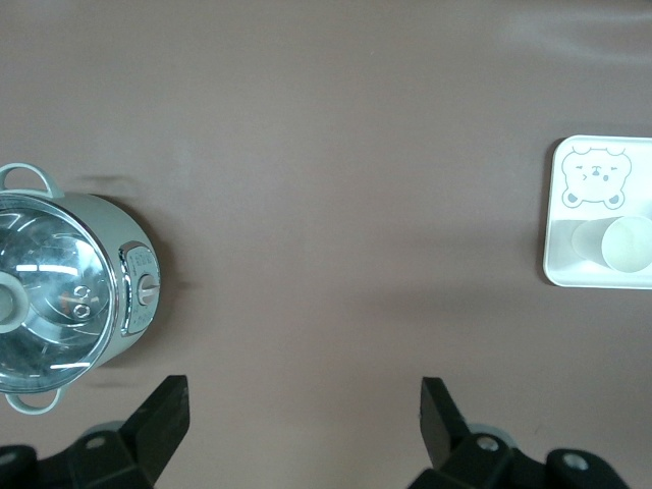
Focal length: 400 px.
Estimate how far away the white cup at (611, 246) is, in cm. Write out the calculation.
Physical size ≈ 6.5 cm
Opposite edges: (611, 218), (611, 268)
Size in the image = 268 − 218 = 50 px
Distance = focal length × physical size / size in the image = 400 × 6.5 / 50 = 52.0 cm
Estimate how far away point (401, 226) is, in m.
0.59
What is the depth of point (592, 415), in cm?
61.6
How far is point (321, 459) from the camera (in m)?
0.63
